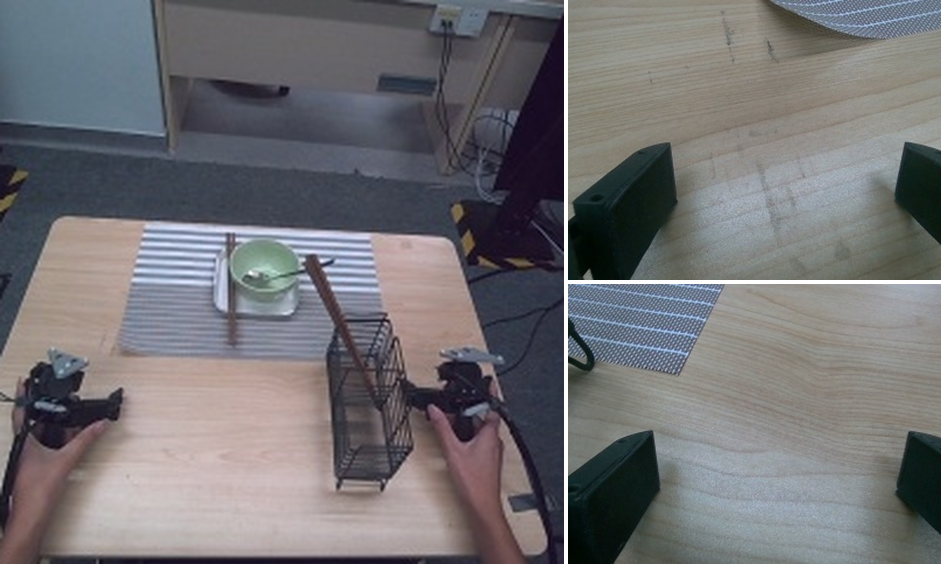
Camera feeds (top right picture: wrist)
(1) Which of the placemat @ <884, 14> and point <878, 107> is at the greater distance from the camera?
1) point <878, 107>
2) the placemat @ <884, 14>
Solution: 2) the placemat @ <884, 14>
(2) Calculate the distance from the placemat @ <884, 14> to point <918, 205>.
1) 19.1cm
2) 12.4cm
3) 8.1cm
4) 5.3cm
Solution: 2) 12.4cm
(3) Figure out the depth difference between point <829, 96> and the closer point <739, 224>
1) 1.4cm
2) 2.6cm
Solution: 2) 2.6cm
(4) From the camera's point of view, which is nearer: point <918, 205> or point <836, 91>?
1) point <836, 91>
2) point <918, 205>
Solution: 2) point <918, 205>
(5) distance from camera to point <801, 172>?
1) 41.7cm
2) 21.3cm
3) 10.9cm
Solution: 3) 10.9cm
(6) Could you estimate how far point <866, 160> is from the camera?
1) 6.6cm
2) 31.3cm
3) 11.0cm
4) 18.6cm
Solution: 3) 11.0cm
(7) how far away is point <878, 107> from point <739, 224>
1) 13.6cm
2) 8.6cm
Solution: 2) 8.6cm
